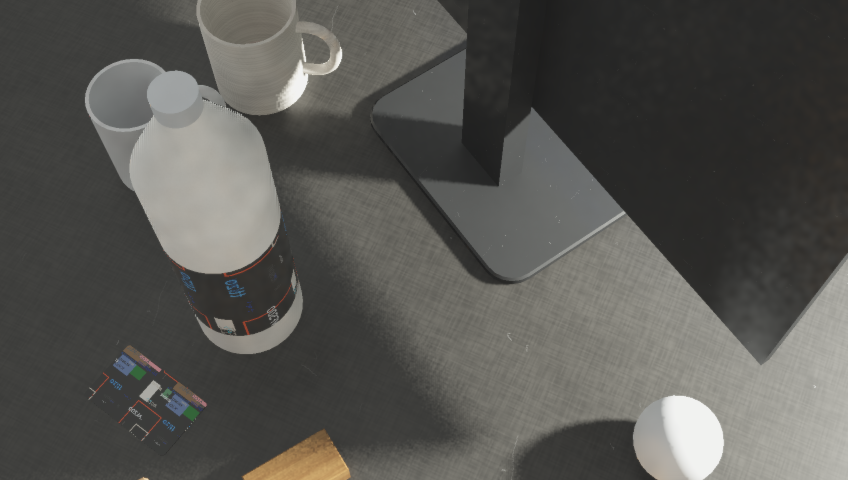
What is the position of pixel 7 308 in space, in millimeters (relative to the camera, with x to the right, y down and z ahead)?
(-347, 57, 920)

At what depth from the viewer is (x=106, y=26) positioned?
105.0cm

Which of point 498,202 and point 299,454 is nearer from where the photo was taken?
point 299,454

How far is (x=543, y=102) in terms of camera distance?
0.85 meters

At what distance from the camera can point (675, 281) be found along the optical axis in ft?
3.05

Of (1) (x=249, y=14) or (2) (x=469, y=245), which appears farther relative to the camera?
(1) (x=249, y=14)

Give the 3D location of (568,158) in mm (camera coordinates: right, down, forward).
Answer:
(127, -72, 971)

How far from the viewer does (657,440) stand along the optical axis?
807 mm

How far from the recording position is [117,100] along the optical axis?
3.077 feet

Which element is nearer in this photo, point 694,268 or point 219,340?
point 694,268

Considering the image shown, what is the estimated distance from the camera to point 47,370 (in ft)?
2.94

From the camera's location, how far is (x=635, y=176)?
0.79 meters

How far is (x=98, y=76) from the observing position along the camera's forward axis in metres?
0.90

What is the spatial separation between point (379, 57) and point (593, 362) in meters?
0.35

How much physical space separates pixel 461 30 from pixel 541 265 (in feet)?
0.85

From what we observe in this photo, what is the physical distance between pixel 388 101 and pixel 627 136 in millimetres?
296

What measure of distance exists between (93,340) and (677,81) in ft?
1.70
